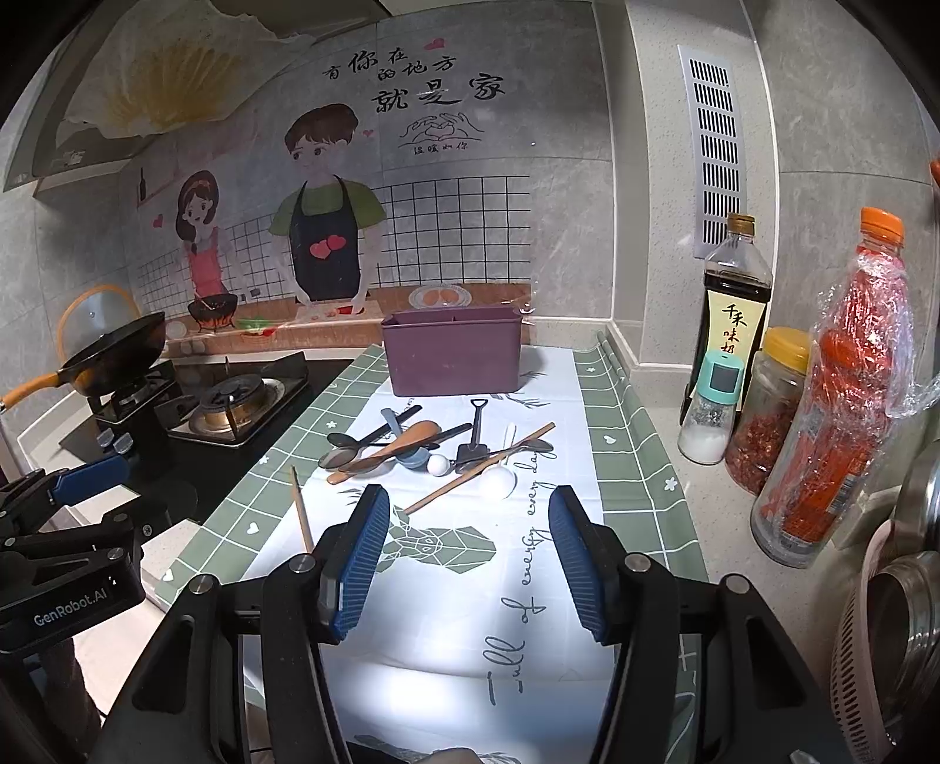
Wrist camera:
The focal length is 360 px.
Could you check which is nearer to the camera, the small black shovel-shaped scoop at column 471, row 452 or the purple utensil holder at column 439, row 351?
the small black shovel-shaped scoop
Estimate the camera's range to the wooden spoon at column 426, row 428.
42.7 cm
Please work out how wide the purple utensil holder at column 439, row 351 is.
18.0 cm
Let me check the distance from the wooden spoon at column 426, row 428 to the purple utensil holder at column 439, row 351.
10.9 cm
